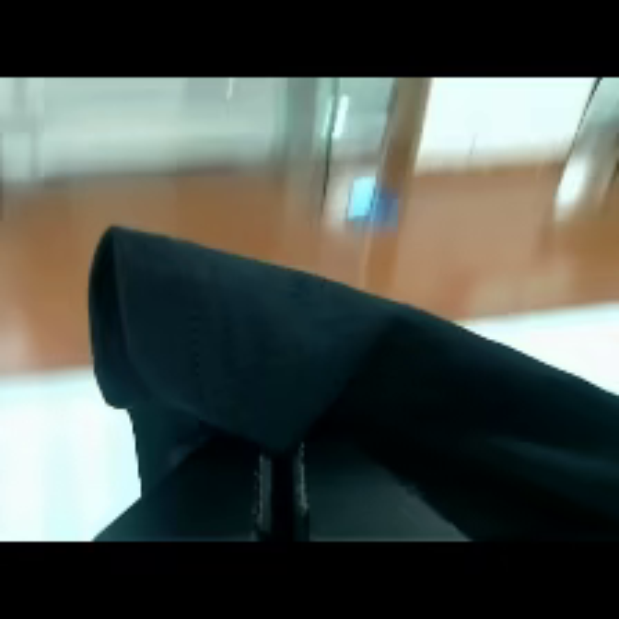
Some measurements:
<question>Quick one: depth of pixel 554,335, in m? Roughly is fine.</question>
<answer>About 1.03 m.</answer>
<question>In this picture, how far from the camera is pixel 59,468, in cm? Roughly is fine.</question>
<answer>About 77 cm.</answer>
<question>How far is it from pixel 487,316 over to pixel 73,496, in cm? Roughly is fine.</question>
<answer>About 69 cm.</answer>
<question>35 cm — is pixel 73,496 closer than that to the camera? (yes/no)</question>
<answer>No.</answer>
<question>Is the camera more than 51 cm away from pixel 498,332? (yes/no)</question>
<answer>Yes.</answer>
